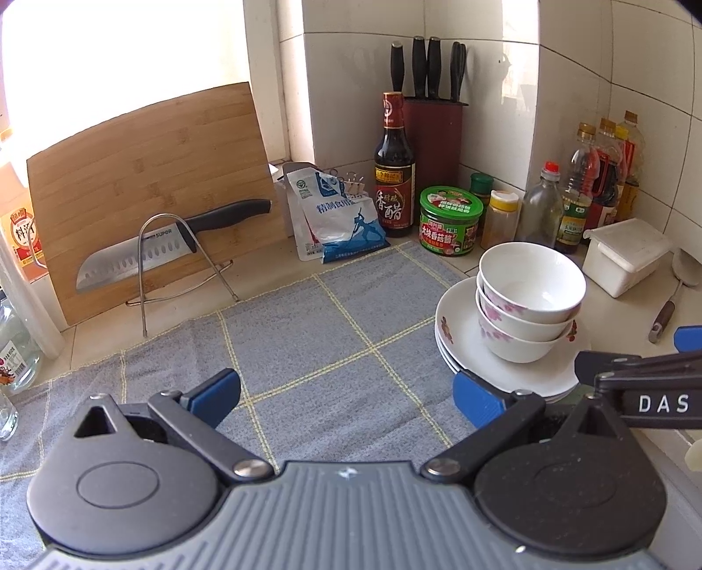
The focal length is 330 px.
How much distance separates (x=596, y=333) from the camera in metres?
0.35

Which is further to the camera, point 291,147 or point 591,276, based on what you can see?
point 291,147

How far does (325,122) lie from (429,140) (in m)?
0.18

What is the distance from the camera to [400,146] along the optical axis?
46.7cm

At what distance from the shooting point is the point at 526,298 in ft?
1.00

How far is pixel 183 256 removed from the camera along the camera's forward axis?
1.289 ft

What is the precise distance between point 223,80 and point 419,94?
36.6 centimetres

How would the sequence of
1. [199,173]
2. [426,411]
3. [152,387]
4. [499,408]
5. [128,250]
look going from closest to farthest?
[499,408]
[426,411]
[152,387]
[128,250]
[199,173]

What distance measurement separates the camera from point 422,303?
41.7 centimetres

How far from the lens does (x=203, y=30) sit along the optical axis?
1.346ft

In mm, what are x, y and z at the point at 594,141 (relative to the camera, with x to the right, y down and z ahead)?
(411, -254, 380)

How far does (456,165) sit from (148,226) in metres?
0.51

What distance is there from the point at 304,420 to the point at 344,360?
83 millimetres

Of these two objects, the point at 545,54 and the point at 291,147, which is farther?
the point at 291,147

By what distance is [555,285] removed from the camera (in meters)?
0.29

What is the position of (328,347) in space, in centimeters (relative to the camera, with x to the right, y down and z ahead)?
(-2.1, 6.1, 36.9)

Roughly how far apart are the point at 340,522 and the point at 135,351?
43.0 cm

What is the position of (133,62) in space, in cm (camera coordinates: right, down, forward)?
(-38.2, -41.6, 37.4)

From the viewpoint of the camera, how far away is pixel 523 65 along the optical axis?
35.0 centimetres

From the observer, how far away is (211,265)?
0.41 metres

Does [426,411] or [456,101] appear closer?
[426,411]

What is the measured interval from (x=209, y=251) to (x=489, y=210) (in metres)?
0.43

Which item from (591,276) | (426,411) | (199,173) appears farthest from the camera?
(591,276)
